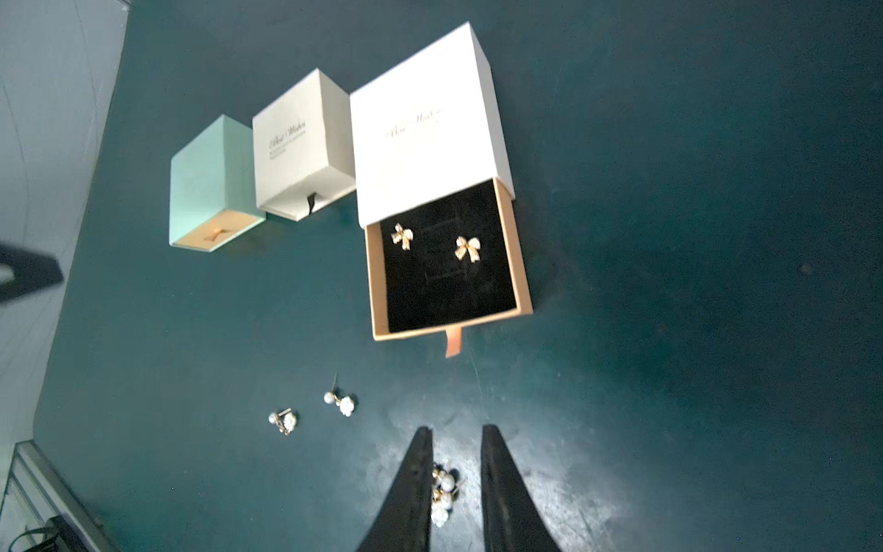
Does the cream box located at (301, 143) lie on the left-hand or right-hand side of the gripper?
Left.
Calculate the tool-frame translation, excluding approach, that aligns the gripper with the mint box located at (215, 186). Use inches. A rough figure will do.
Left: 8 inches and up: 1 inch.
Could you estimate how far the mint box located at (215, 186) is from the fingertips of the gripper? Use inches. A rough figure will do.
12 inches.
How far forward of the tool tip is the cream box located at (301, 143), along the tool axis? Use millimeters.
191 millimeters.
